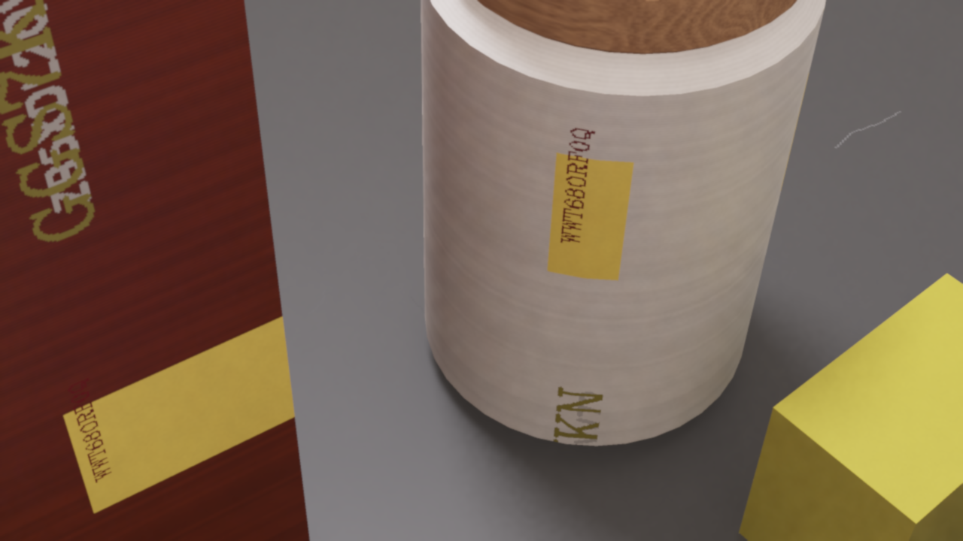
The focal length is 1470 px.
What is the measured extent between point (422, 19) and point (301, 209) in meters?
0.113

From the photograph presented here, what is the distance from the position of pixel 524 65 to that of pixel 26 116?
0.093 m

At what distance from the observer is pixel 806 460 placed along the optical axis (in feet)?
0.948

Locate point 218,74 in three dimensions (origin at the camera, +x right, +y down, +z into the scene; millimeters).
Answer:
(-37, -28, 210)

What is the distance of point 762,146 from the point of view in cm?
27.7

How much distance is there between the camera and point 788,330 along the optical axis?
362 millimetres

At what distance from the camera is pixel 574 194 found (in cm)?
27.3

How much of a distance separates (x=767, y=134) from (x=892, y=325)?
56mm

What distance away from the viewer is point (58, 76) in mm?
195

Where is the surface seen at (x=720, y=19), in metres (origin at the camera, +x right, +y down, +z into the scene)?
(0.040, -0.043, 0.249)

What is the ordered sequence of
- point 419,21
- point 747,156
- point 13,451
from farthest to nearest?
point 419,21 → point 747,156 → point 13,451

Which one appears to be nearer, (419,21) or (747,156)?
(747,156)

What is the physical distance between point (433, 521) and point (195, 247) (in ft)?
0.376

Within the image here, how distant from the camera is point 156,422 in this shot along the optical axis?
0.253 metres

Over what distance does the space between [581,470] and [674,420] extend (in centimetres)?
2.4

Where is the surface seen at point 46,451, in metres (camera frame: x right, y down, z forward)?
(-0.071, 0.030, 0.241)

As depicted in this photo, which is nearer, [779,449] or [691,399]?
[779,449]

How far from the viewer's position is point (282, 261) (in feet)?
1.227

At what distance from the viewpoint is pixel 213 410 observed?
259 mm

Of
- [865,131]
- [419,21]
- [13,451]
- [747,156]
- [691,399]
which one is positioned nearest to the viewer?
[13,451]

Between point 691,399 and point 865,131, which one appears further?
point 865,131

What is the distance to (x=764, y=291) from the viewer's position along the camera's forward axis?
0.371 m

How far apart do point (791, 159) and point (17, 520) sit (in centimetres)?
23.7
